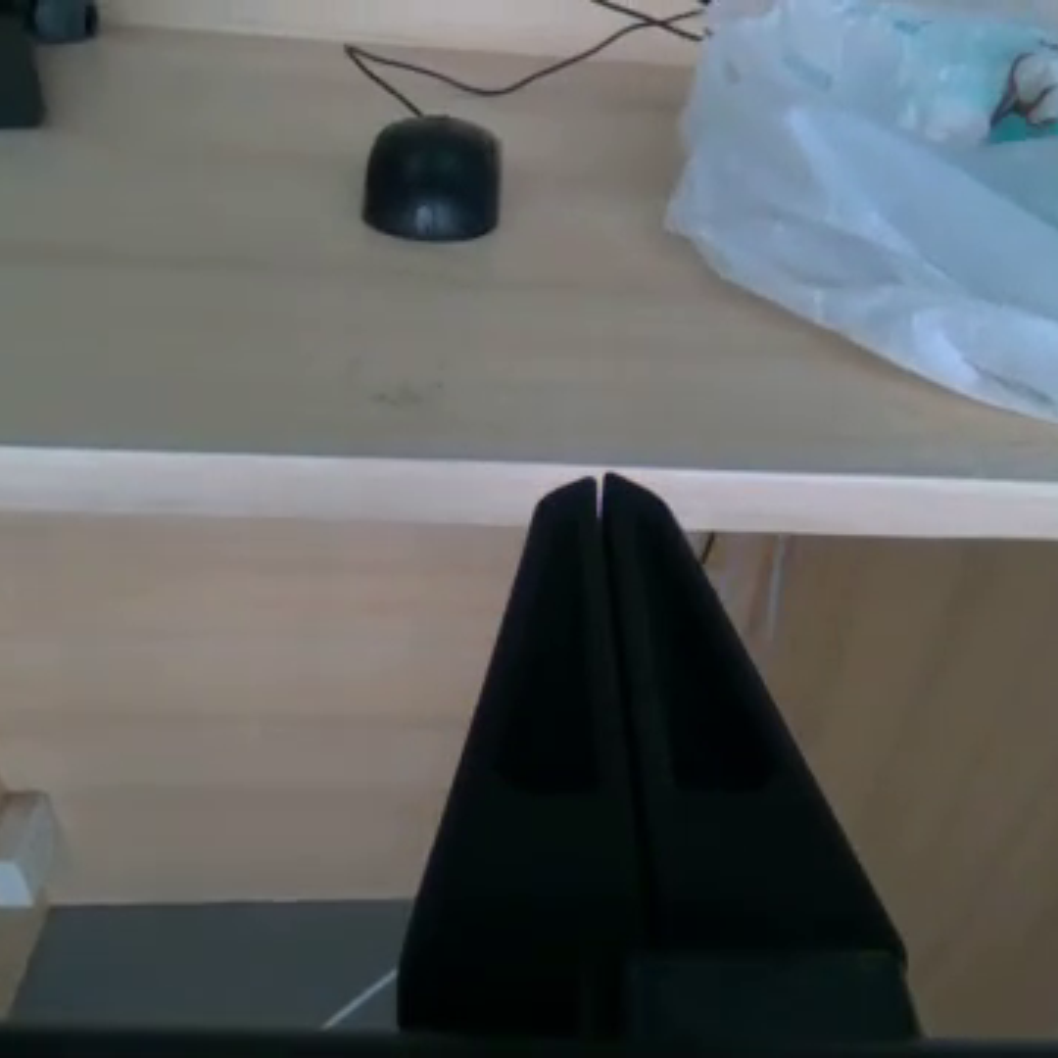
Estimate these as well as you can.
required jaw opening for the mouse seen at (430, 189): 5.0 centimeters
